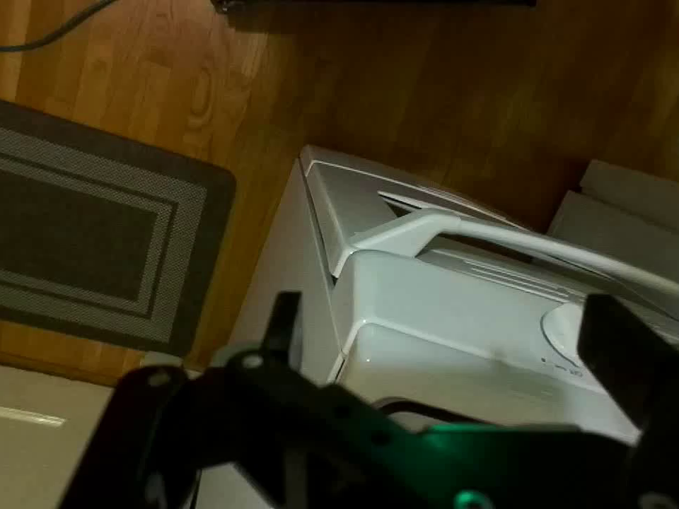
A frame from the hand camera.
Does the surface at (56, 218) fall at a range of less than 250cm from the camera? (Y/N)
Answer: Y.
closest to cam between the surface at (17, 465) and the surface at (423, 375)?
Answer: It looks like the surface at (423, 375) is nearer.
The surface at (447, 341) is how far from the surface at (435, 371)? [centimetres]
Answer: That's roughly 2.7cm.
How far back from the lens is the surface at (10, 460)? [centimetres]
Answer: Approximately 113.3cm.
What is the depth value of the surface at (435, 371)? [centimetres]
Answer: Somewhere near 34.8cm.
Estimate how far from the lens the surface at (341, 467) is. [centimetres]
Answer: I'd say 8.3cm.
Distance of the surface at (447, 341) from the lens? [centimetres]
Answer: Approximately 36.4cm.
